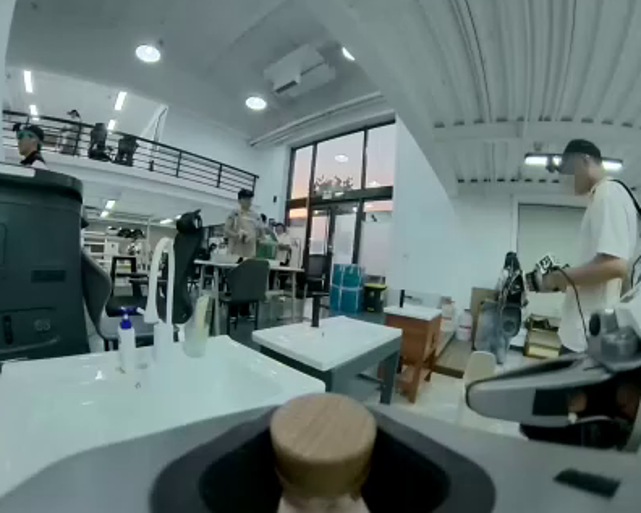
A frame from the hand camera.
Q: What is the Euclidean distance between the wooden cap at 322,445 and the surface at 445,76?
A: 8.7 ft.
